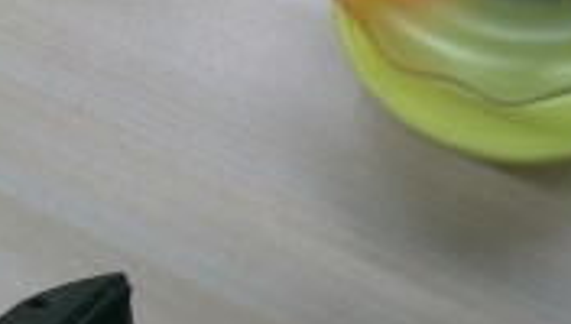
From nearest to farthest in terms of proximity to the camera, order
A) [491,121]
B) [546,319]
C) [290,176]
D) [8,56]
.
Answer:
1. [491,121]
2. [546,319]
3. [290,176]
4. [8,56]

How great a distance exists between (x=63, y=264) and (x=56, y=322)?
0.368 feet

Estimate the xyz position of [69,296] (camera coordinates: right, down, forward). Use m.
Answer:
(-0.025, 0.016, 0.087)

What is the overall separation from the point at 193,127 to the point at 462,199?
0.07 m

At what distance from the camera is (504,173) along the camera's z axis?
0.570 ft

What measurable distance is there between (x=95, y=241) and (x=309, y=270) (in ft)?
0.18

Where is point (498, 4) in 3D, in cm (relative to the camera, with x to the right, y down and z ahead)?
(3.9, -2.9, 13.0)

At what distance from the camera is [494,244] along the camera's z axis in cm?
16.8

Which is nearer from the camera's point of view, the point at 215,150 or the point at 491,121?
the point at 491,121

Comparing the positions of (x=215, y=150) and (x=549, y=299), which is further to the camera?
(x=215, y=150)

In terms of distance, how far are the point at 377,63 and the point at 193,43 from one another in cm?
7.1

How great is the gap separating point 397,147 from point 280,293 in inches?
1.87

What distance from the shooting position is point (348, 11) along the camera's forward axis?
5.72 inches

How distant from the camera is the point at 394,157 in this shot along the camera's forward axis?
0.594 ft

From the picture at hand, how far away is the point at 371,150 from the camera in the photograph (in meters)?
0.18

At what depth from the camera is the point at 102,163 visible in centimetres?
19.6

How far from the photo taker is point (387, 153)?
182mm

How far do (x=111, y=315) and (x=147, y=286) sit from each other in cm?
9.6

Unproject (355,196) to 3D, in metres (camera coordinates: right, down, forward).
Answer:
(0.018, 0.009, 0.179)

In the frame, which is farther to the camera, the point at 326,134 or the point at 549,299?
the point at 326,134

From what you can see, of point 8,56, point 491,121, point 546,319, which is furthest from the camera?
point 8,56

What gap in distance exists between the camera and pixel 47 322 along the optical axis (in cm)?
8.0

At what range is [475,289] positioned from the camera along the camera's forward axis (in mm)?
164
